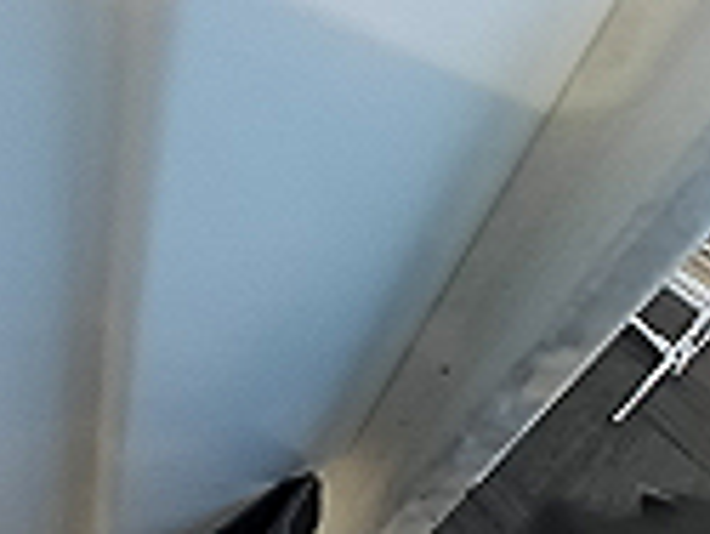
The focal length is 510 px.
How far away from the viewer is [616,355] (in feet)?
6.044

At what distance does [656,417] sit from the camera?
5.396ft

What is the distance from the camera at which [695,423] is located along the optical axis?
1681 mm

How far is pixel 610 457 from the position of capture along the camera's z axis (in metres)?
1.457

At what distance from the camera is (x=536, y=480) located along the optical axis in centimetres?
132.4

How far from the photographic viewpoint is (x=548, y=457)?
1395 millimetres

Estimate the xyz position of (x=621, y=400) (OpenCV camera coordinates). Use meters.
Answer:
(0.901, 0.451, 1.661)

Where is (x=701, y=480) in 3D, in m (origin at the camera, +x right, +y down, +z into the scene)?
(1.064, 0.655, 1.489)

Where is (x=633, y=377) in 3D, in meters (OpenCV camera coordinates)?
(1.006, 0.401, 1.780)

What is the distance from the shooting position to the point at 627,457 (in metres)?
1.474

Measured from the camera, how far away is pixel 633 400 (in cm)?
167.0

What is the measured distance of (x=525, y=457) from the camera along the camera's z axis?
4.491 feet
